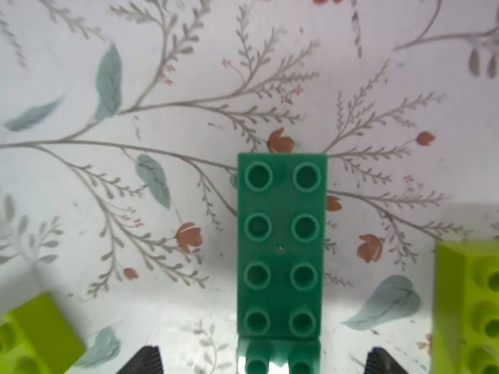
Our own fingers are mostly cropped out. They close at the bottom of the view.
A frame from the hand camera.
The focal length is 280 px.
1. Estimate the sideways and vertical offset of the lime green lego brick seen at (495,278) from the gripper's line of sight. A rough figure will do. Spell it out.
Right eight centimetres / up two centimetres
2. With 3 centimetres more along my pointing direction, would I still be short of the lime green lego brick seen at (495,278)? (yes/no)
No
